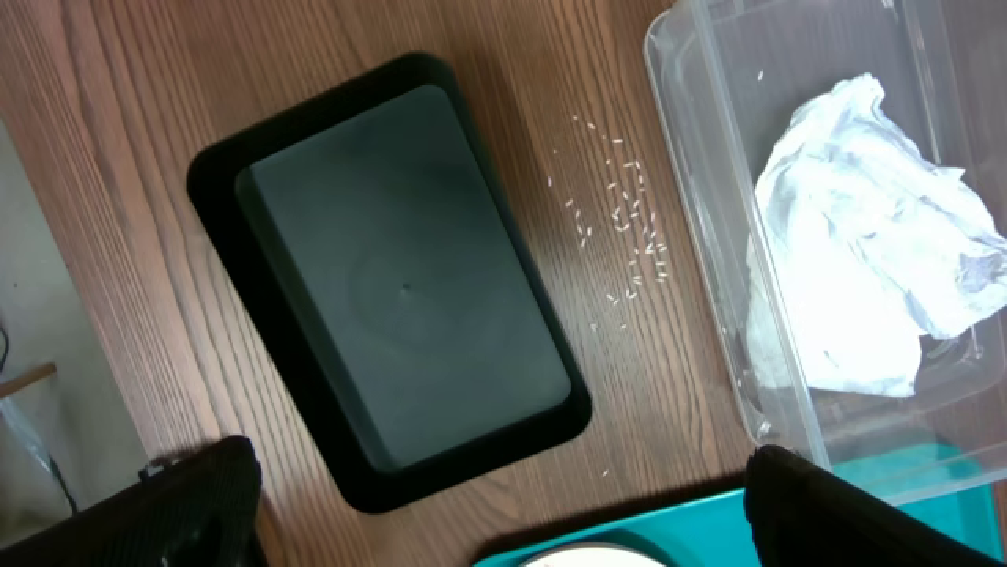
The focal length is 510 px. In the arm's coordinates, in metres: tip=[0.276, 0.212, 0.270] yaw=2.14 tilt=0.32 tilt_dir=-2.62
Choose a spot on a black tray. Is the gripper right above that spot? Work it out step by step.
Black tray: at (357, 221)
Where the gripper would land: (497, 280)
Gap right in the image ≈ -0.100 m
Gap up in the image ≈ 0.042 m
Image right, in the arm's axes = (cos(yaw), sin(yaw)) = (cos(2.14), sin(2.14)) = (-0.539, 0.842)
Image up, in the arm's axes = (-sin(yaw), cos(yaw)) = (-0.842, -0.539)
Move = gap right * image right + gap up * image up = -0.100 * (-0.539, 0.842) + 0.042 * (-0.842, -0.539) = (0.019, -0.107) m
Goal = tip + move = (0.276, 0.212) + (0.019, -0.107) = (0.295, 0.105) m
Distance to move = sqrt(0.019^2 + (-0.107)^2) = 0.109 m
Lined up (within 0.02 m)? 0.109 >= 0.02, so no
